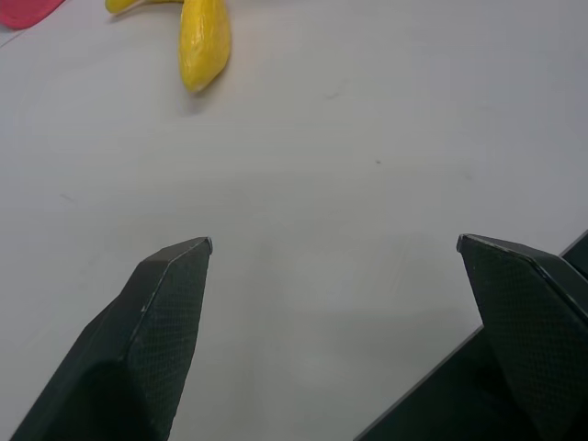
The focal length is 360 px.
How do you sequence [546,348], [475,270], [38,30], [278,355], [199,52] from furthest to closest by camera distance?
[38,30], [199,52], [278,355], [475,270], [546,348]

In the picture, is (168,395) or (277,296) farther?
(277,296)

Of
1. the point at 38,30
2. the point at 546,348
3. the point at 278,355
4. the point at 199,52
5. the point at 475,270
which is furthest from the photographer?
the point at 38,30

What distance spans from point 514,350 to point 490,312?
12 millimetres

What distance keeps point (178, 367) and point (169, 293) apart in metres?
0.016

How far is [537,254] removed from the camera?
0.244 feet

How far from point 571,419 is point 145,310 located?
0.245 feet

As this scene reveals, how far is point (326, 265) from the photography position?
0.450 feet

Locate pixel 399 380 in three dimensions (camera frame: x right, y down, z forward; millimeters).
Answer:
(33, 50, 113)

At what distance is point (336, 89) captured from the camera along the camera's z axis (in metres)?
0.186

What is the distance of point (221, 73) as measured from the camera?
221 millimetres

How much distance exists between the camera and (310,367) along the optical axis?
0.120m

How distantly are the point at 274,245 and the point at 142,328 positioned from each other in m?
0.088

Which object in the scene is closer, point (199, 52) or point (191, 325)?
point (191, 325)

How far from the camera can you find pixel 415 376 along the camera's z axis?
11.2cm

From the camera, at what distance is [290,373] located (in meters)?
0.119

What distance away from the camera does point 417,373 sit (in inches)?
4.41

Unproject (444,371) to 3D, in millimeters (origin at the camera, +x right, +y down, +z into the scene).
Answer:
(47, 47, 113)

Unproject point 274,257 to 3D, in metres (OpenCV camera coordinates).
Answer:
(-0.008, 0.014, 0.143)

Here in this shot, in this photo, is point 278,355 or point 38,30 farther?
point 38,30

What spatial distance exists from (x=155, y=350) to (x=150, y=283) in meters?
0.012

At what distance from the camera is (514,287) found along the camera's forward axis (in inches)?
2.96
